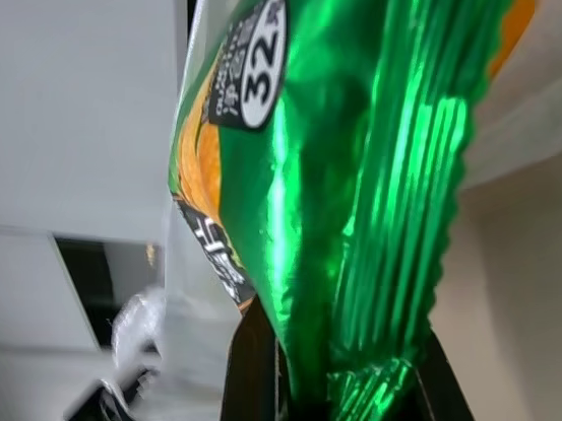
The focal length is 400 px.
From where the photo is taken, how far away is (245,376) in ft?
0.20

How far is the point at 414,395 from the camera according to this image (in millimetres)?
63

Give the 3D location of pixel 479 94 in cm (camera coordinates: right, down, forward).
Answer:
(2.9, -1.7, 5.8)

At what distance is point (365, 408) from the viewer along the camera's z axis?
64 millimetres

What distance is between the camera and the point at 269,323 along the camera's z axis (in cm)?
6.5

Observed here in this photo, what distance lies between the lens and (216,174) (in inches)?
3.10

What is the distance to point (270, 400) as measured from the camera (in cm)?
6.0

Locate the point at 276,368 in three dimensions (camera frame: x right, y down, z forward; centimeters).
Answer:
(-0.1, 2.5, 6.3)

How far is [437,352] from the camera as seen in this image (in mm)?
68

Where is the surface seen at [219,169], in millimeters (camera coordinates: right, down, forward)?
(-12, -8, 78)

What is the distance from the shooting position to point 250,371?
0.205ft

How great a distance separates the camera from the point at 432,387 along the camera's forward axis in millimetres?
64
